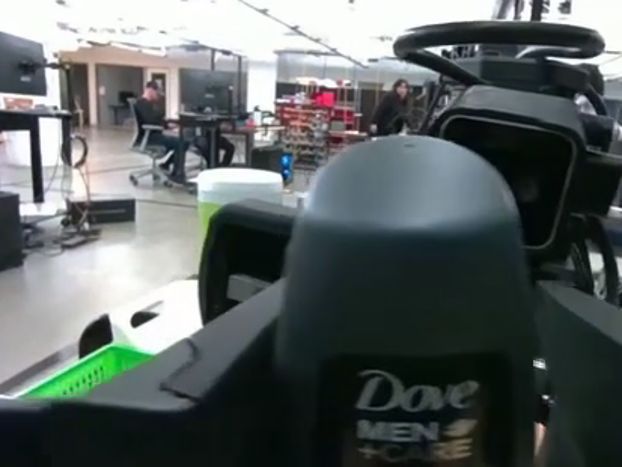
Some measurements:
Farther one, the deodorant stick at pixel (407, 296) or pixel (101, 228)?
pixel (101, 228)
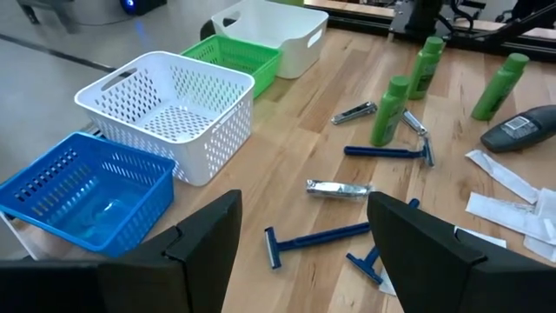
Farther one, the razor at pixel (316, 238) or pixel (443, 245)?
the razor at pixel (316, 238)
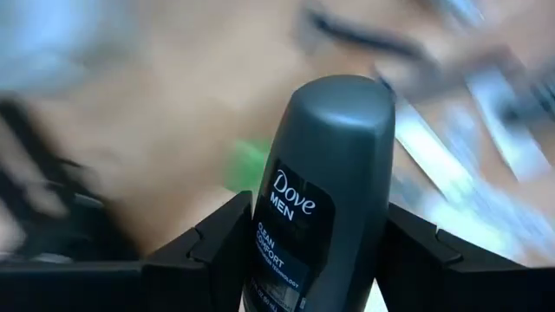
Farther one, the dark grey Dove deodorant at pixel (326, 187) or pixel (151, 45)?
pixel (151, 45)
